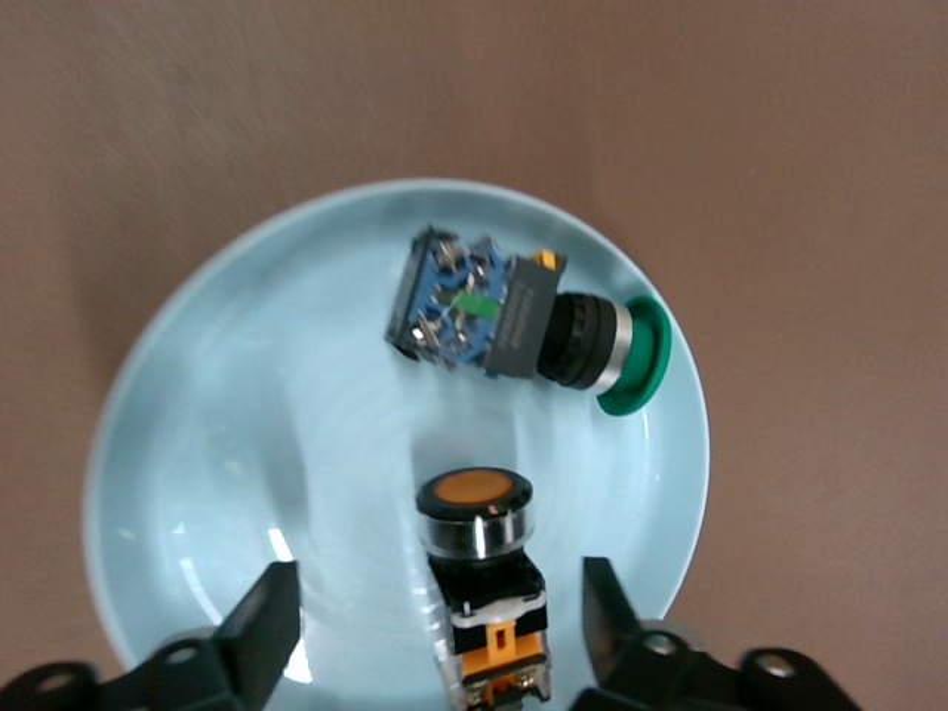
- what's the in-plane offset to the plate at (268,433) from the tool tip's line
- 5.1 centimeters left and 4.1 centimeters up should do it.
- Give the depth of the plate relative to the camera.
- I'd say 16.6 centimeters.
